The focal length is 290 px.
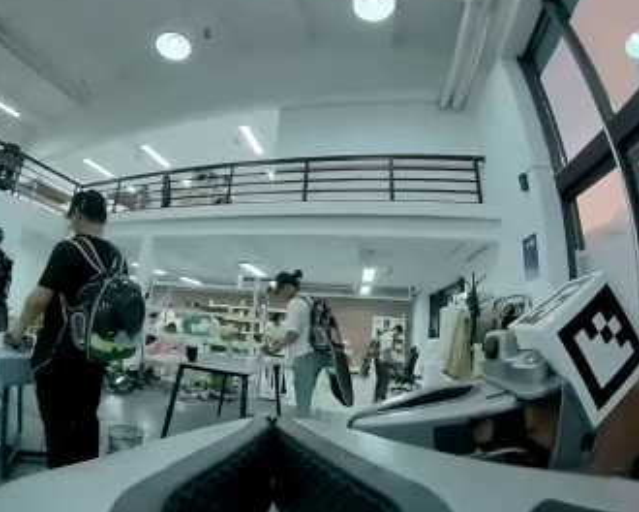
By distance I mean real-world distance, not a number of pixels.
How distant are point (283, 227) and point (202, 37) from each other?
4.02m

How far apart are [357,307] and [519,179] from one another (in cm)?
564.9

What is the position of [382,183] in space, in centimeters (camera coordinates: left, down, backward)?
(-105.1, -120.0, -485.6)

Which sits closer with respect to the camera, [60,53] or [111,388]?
[111,388]

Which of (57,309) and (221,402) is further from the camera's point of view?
(221,402)

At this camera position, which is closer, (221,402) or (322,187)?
(221,402)

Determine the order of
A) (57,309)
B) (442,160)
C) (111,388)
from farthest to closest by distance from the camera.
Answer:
1. (442,160)
2. (111,388)
3. (57,309)

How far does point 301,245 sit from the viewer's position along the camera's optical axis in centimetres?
505.7

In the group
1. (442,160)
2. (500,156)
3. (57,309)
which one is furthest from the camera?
(442,160)

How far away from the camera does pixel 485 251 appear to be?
461.5cm

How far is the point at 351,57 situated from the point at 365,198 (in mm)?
2896

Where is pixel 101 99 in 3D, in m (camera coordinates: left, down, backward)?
(5.115, -3.956, -5.524)

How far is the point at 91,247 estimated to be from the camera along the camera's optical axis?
4.153 ft

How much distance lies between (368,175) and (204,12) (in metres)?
4.09

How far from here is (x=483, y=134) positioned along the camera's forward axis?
461.9 centimetres

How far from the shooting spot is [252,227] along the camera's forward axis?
4634 mm

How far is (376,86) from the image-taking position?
528.2 centimetres

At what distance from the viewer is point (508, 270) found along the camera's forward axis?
12.238ft

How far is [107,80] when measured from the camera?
16.593 ft

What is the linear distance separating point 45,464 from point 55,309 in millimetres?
1139

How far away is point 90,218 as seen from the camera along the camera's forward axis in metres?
1.39

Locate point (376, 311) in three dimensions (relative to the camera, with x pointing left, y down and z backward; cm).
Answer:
(-162.8, 153.8, -822.7)

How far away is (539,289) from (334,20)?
5.13m
